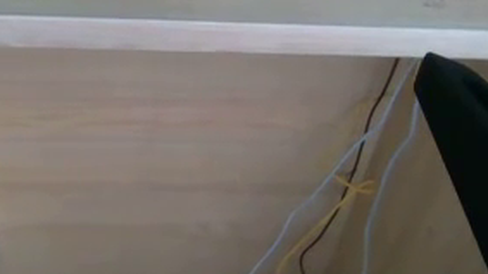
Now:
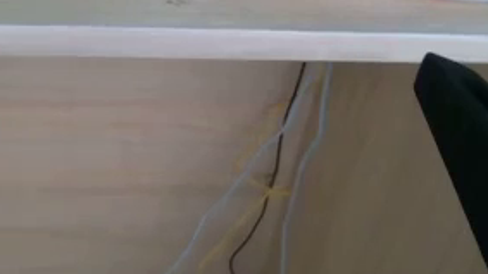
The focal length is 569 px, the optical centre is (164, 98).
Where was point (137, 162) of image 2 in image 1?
[221, 161]
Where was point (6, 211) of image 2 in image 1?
[87, 208]
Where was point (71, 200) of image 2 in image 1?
[152, 198]
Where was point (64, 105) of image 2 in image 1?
[158, 104]
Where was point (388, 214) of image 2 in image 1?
out of view
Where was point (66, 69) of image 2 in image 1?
[164, 69]
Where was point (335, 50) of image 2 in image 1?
out of view
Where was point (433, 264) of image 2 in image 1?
out of view
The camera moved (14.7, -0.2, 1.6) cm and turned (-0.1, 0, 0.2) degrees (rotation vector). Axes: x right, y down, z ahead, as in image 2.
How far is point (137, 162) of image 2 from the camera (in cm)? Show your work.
Same point in image 1: (221, 161)
Lens distortion: small
Corrected for the turn = (221, 161) rotated by (0.1, 0, -0.2) degrees = (221, 160)
Disparity in x = 221 - 137 = 84 px
Pixels from centre = 221 - 164 = 57 px
Depth = (focal length * move right - pixels from centre * move ahead) / disparity = (569 * 14.7 - 57 * 1.6) / 84 = (8364.3 - 91.2) / 84 = 8273.1 / 84 = 98.5 cm
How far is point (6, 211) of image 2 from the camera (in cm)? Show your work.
Same point in image 1: (87, 208)
Lens distortion: small
Corrected for the turn = (87, 208) rotated by (0.1, 0, -0.2) degrees = (87, 207)
Disparity in x = 87 - 6 = 81 px
Pixels from centre = 87 - 164 = -77 px
Depth = (focal length * move right - pixels from centre * move ahead) / disparity = (569 * 14.7 - (-77) * 1.6) / 81 = (8364.3 - (-123.2)) / 81 = 8487.5 / 81 = 104.8 cm
